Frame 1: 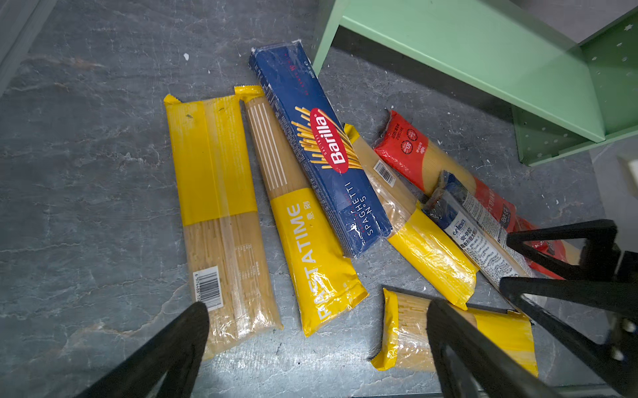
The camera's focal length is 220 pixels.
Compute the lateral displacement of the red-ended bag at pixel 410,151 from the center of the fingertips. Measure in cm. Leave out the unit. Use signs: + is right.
15.3
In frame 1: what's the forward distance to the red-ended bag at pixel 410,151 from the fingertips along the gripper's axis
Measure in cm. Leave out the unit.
28.2
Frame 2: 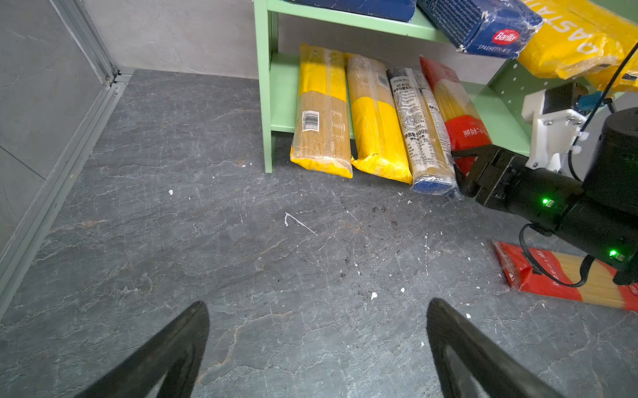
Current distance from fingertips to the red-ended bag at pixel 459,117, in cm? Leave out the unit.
39.3
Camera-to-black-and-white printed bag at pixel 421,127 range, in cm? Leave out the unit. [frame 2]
34.2
